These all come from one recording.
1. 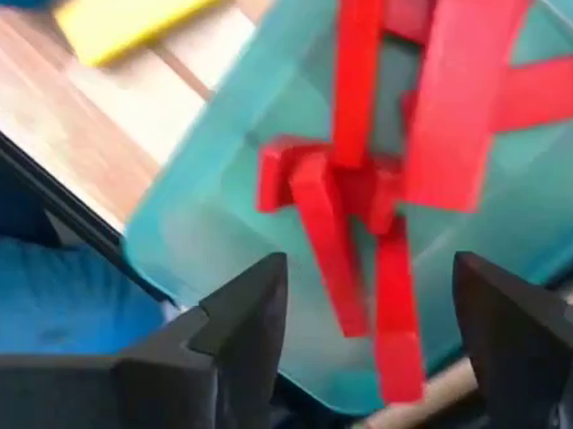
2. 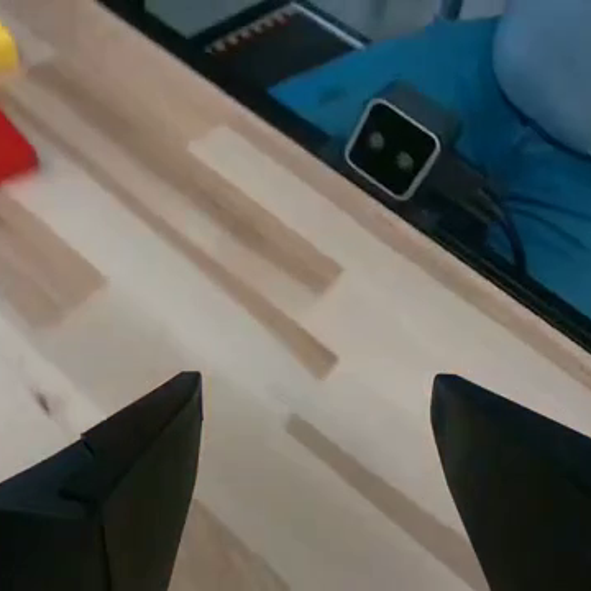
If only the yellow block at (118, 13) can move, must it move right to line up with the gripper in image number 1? Yes.
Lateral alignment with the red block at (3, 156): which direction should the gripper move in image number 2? left
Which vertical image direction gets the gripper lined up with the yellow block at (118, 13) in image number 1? up
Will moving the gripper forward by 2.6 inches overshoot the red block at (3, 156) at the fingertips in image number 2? No.
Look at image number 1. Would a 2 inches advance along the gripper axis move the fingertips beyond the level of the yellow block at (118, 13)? No.
